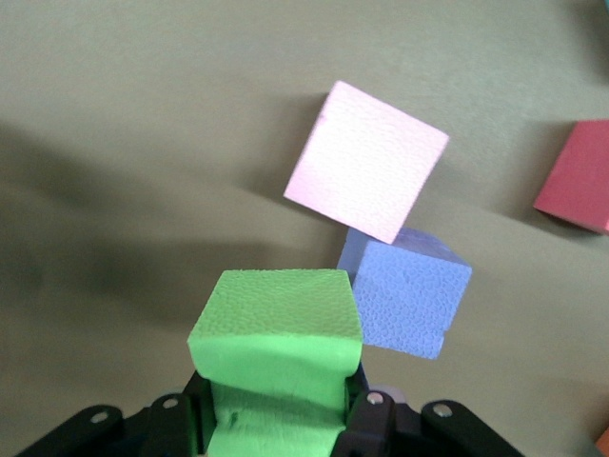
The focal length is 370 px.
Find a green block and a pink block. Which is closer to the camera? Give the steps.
Green block: at (276, 337), depth ≈ 12.3 cm
Pink block: at (368, 157), depth ≈ 17.1 cm
Comparison: 12.3 < 17.1
Closer to the camera: green block
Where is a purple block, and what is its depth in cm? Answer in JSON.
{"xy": [409, 283], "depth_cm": 16.6}
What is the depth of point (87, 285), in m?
0.250
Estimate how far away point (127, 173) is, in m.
0.233
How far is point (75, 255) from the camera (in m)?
0.245
